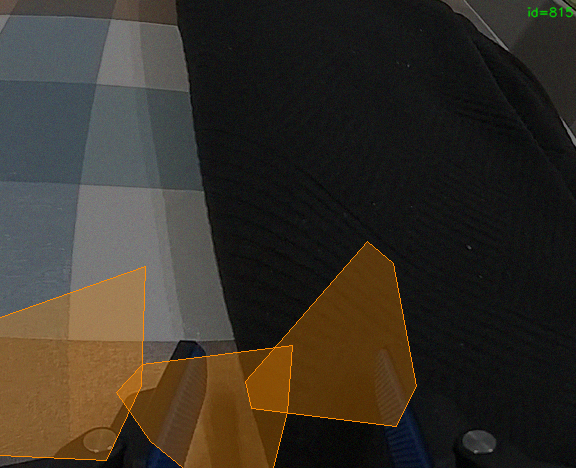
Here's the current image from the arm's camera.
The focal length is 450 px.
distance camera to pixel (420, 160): 20.9 centimeters.
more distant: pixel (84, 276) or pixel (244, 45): Pixel (244, 45).
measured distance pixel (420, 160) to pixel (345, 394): 12.2 centimeters.
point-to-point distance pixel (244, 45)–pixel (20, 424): 18.9 centimeters.
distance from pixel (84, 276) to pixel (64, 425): 5.7 centimeters.
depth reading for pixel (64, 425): 12.8 centimeters.
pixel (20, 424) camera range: 12.1 centimeters.
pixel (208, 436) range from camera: 14.4 centimeters.
